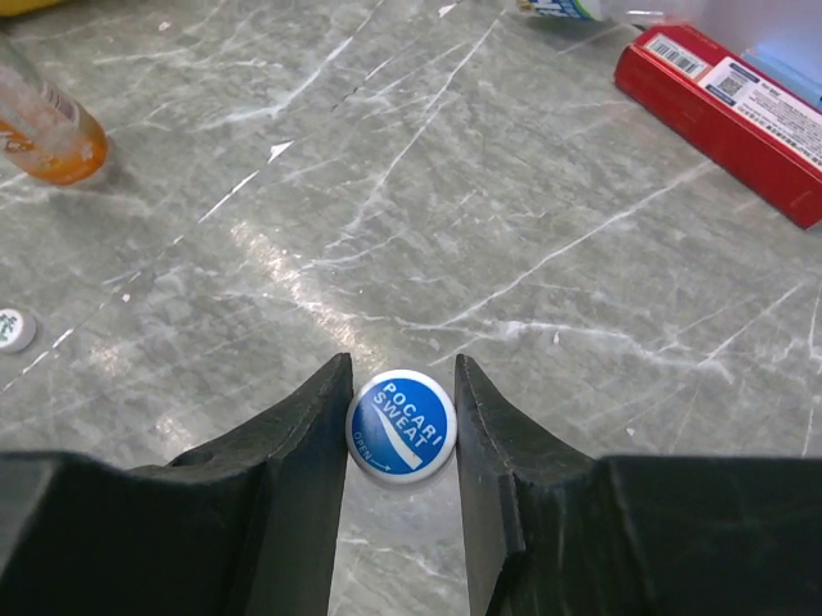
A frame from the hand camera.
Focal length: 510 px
[request] Measuring each object's horizontal distance from the right edge of the image, which is farther, the blue cap at (x=401, y=422) or the bottle at (x=53, y=140)?
[reply] The bottle.
[request] If the bottle at (x=53, y=140) tows the blue cap at (x=401, y=422) behind it, which way is the pair heading in the image, right or left?
[reply] Left.
[request] If a portrait-mode effect kept the foreground crisp and blurred the background, which of the bottle at (x=53, y=140) or the blue cap at (x=401, y=422) would end up blurrier?
[reply] The bottle.
[request] In a depth image where larger numbers mean farther from the camera, which would have the smaller value, the bottle at (x=53, y=140) or the blue cap at (x=401, y=422)?
[reply] The blue cap.
[request] Which of the blue cap at (x=401, y=422) or the bottle at (x=53, y=140) leaves more empty space between itself and the bottom of the image?
[reply] The bottle.
